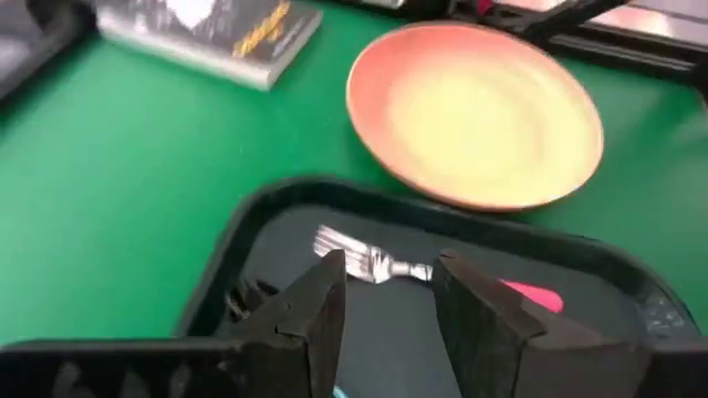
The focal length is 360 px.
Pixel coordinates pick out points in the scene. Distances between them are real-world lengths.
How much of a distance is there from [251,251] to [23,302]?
6.28 inches

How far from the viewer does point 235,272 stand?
0.26 m

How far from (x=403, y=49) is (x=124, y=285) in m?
0.35

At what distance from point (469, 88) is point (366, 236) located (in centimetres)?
21.9

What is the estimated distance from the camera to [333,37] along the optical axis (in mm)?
437

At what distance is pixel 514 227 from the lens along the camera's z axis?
293 mm

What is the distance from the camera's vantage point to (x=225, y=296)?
25.3 cm

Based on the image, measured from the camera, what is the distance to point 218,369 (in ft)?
0.12

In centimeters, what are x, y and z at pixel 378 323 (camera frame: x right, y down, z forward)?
(1.6, 8.6, 25.6)

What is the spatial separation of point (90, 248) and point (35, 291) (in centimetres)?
4.2

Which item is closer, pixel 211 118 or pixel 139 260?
pixel 139 260

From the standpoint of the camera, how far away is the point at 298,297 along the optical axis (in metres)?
0.07

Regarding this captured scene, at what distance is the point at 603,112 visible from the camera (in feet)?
1.38

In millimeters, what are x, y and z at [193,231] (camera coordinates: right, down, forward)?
(-132, 23, 288)

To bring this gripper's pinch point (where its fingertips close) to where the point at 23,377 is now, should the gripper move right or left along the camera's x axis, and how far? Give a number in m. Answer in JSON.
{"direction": "left", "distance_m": 0.044}

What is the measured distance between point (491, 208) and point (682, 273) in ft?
0.58

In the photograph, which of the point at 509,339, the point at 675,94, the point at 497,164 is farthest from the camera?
the point at 675,94

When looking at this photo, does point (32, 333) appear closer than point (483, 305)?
No

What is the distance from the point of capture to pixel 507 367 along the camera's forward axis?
63mm

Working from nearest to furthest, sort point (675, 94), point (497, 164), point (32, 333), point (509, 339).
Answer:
point (509, 339)
point (32, 333)
point (497, 164)
point (675, 94)

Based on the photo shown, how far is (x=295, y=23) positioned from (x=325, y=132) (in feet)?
0.52

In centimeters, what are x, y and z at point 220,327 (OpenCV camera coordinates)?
(-9.5, 8.7, 24.8)

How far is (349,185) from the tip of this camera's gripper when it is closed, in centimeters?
19.2

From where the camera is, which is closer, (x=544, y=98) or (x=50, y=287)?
(x=50, y=287)

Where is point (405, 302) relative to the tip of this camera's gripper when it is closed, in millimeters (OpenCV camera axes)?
(26, 55, 156)

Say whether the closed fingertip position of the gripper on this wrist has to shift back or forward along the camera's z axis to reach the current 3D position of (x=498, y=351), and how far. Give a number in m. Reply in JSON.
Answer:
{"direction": "back", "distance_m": 0.044}

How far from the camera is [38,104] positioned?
0.35 m
